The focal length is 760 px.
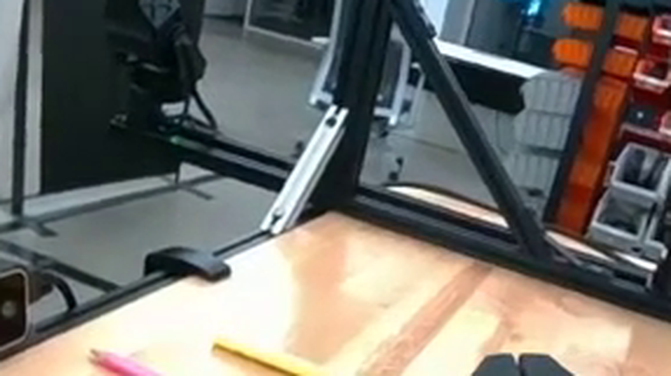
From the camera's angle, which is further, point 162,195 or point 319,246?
point 162,195

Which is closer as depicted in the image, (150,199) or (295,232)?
(295,232)

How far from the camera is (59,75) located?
2665 mm

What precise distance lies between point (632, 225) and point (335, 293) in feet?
6.390

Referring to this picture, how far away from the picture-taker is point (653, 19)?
2241 mm

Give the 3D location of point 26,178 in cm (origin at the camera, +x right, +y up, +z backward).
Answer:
(-99.8, 2.3, -265.6)

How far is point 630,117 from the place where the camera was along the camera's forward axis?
2.313 m

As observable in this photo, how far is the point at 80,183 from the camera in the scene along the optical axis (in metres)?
2.892

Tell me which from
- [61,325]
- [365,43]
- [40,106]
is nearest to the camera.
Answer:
[61,325]

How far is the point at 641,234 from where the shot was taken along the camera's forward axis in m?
2.275

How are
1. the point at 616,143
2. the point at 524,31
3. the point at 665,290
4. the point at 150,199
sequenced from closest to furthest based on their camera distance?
the point at 665,290, the point at 616,143, the point at 150,199, the point at 524,31

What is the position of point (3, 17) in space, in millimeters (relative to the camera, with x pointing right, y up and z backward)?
(-944, 485, -2384)

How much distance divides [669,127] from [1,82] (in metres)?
2.023

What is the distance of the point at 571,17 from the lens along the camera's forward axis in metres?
2.463

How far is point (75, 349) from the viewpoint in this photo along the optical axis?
455 millimetres

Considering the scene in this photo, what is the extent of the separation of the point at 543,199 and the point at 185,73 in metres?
1.892

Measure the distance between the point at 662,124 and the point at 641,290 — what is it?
1.749 m

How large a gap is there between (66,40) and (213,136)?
1956mm

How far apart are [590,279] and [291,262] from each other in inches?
11.05

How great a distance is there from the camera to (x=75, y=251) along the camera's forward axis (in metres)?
2.513

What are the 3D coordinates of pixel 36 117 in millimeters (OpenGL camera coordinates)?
(-952, 219, -2629)

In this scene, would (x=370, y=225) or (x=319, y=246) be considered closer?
(x=319, y=246)

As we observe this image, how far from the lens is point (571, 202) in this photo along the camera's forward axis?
7.969 ft
